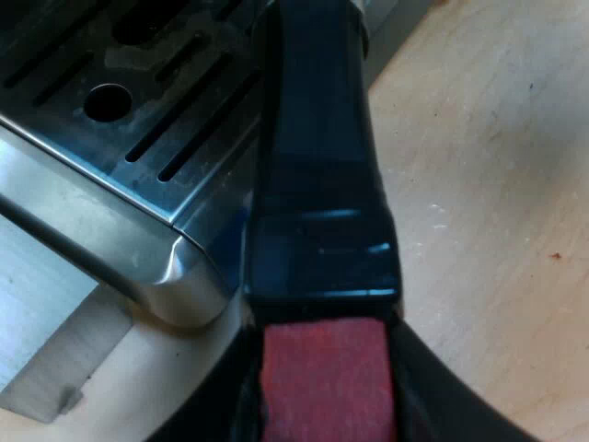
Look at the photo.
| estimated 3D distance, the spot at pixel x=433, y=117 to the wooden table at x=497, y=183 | 50 mm |
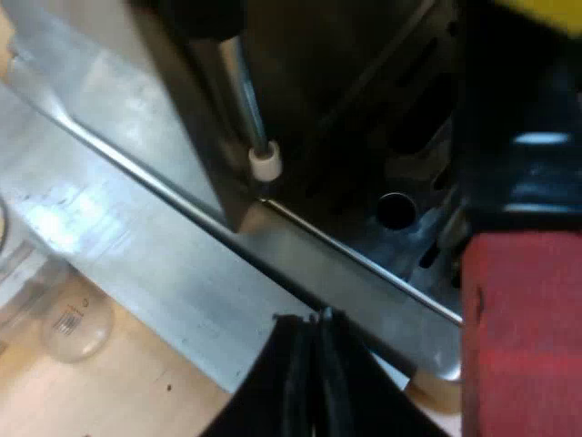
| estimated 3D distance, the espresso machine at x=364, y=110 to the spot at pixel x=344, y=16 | 52 mm |
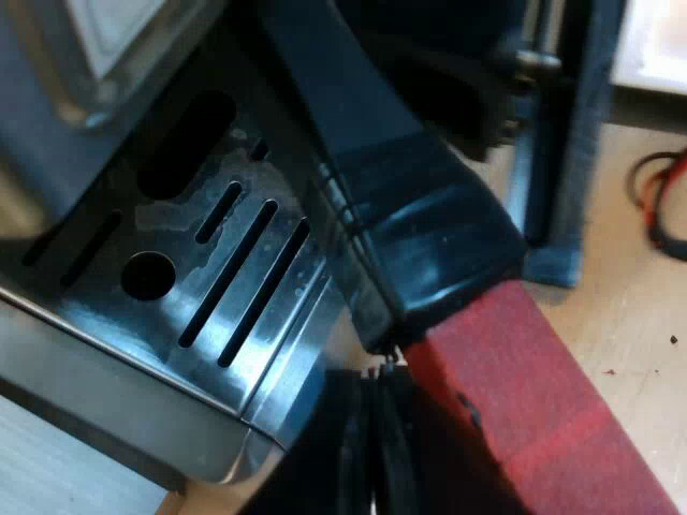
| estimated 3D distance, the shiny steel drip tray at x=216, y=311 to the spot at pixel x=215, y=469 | 54 mm |
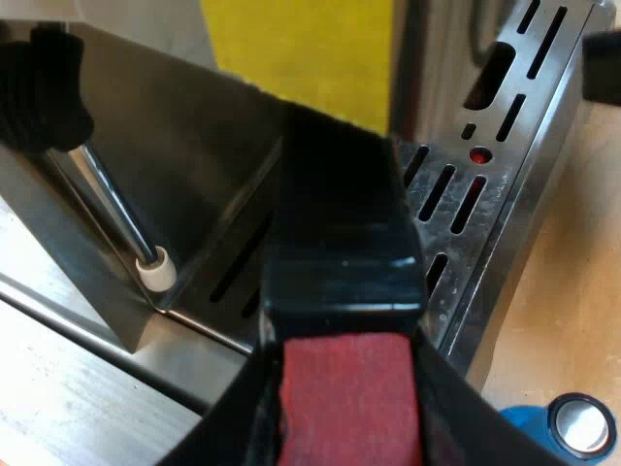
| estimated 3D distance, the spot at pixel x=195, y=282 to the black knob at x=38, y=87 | 127 mm |
